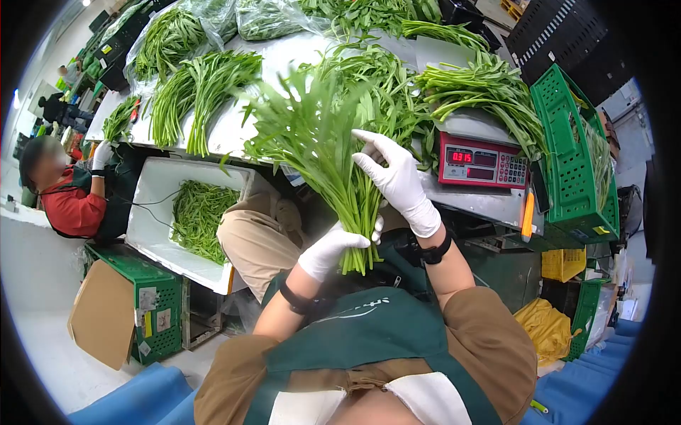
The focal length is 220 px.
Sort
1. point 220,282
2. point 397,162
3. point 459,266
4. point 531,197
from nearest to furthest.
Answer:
point 397,162, point 459,266, point 531,197, point 220,282

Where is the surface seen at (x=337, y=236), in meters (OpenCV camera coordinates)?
(0.014, 0.045, 0.357)

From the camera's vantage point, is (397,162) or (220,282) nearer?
(397,162)

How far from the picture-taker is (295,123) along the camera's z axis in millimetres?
267

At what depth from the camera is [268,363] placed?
0.231m

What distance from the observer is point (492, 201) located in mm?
453

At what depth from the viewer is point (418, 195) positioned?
0.305 meters

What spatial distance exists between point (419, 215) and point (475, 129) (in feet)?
0.875

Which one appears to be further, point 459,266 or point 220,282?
point 220,282

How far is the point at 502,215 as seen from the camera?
0.441 m

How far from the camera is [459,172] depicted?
0.420 metres

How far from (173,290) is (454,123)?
113.9 centimetres

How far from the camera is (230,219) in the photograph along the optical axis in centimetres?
51.7

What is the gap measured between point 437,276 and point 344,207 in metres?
0.209

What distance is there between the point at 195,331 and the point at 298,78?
126.6 centimetres

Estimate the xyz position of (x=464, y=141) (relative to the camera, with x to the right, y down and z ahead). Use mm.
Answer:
(296, -149, 391)

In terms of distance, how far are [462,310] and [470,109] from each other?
41.1 centimetres

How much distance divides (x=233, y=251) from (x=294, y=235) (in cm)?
37.7

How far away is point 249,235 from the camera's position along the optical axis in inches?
20.25

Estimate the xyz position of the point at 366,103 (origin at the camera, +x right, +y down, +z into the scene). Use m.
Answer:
(0.077, -0.221, 0.409)

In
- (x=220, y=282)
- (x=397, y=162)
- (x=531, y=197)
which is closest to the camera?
(x=397, y=162)

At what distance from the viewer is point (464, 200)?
1.496ft
